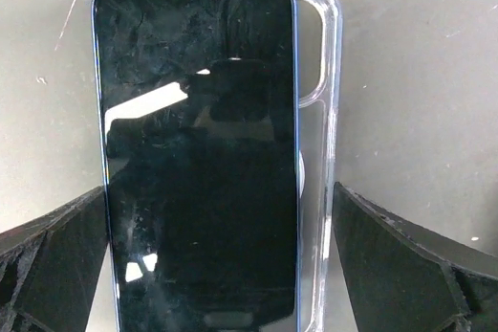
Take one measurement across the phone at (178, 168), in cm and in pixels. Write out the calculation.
Real span ~ 6.8 cm
Endpoints: (105, 171), (297, 165)
Apparent span = sqrt((297 - 105)**2 + (171 - 165)**2) = 192 px
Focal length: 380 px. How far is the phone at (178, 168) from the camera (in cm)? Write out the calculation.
Distance = focal length * real span / apparent span = 380 * 6.8 / 192 = 13.5 cm
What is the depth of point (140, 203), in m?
0.133
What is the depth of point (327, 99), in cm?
15.0
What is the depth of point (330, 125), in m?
0.152
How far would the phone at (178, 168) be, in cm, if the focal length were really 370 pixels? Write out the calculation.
Distance = focal length * real span / apparent span = 370 * 6.8 / 192 = 13.1 cm
